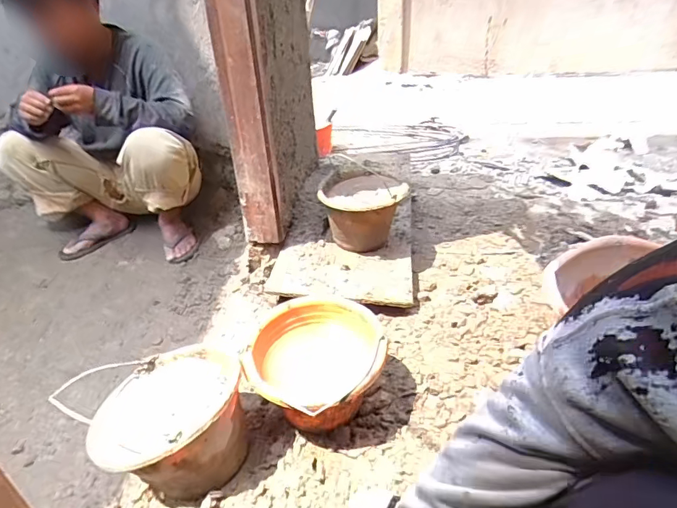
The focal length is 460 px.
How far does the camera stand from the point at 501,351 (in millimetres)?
922

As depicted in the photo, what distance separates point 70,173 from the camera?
1.380 m

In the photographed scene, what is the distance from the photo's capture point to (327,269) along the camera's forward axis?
1.181 metres

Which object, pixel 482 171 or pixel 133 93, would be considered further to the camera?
pixel 482 171

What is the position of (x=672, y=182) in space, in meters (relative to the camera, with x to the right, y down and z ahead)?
(1.231, -0.265, 1.687)

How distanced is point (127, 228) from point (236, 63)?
838 millimetres

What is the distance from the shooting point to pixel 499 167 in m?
2.001

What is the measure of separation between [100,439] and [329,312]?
430mm

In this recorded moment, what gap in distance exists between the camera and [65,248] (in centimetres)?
149.3

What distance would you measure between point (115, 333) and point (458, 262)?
3.110 ft

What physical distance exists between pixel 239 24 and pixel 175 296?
0.715 meters

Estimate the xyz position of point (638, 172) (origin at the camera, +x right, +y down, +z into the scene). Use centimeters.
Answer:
(118.1, -32.0, 180.1)

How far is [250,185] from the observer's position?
45.86 inches

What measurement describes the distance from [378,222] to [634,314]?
38.85 inches

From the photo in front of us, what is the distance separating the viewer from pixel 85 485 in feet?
2.630

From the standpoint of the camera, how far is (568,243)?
1361 mm

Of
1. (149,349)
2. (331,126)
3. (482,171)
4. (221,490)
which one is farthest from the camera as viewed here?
(331,126)

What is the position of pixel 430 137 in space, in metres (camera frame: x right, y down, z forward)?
(0.494, -0.628, 2.465)

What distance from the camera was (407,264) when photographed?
4.012 feet

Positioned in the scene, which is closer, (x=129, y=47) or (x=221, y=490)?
(x=221, y=490)

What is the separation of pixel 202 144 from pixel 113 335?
2.509ft

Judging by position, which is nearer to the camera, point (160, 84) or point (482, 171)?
point (160, 84)

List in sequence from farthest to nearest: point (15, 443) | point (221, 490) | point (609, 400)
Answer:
point (15, 443) > point (221, 490) > point (609, 400)
